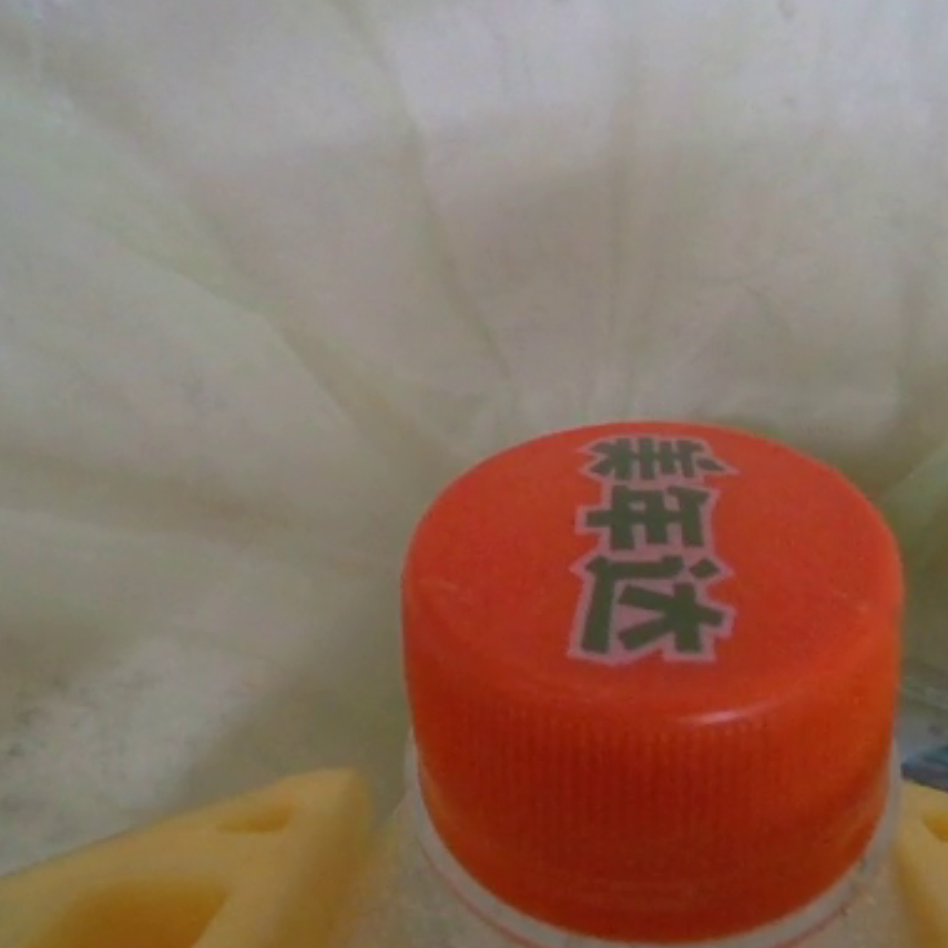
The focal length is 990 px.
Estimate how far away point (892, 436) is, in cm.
20.8
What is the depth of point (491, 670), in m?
0.07
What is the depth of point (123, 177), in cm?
11.8
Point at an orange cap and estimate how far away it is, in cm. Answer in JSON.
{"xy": [653, 608], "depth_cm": 6.9}
